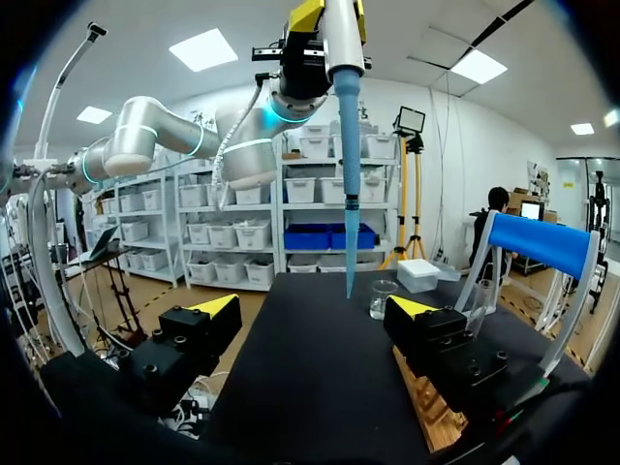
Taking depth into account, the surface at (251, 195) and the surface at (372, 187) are 1.14 meters apart.
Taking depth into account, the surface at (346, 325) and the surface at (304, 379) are 0.19 meters apart.
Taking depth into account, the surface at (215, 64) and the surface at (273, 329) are 2.58 meters apart.
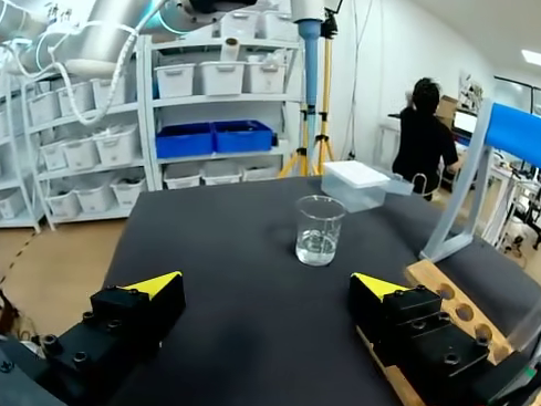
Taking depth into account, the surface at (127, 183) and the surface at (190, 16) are 1.76 meters apart.
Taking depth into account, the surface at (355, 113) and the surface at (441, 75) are 1.95 meters apart.
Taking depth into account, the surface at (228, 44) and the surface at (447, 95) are 3.54 meters apart.
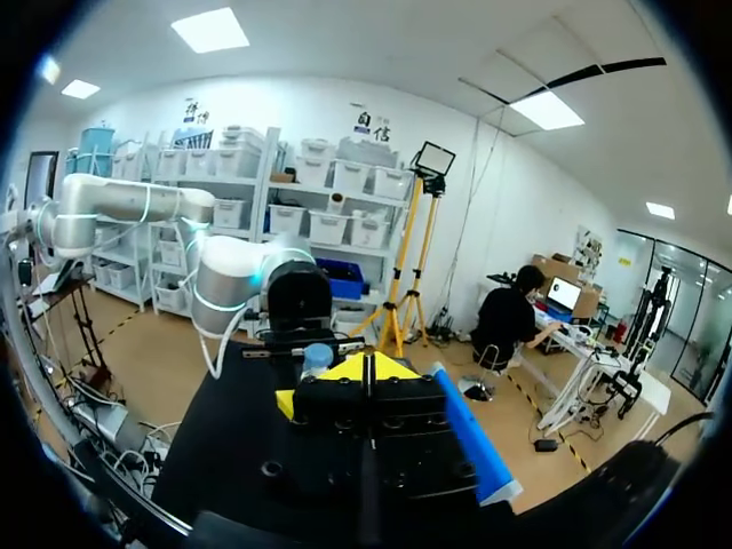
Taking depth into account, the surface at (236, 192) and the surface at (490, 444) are 2.52 meters apart.
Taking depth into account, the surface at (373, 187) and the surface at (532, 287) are 1.42 meters apart.
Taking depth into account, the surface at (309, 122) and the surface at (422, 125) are 1.17 meters apart.
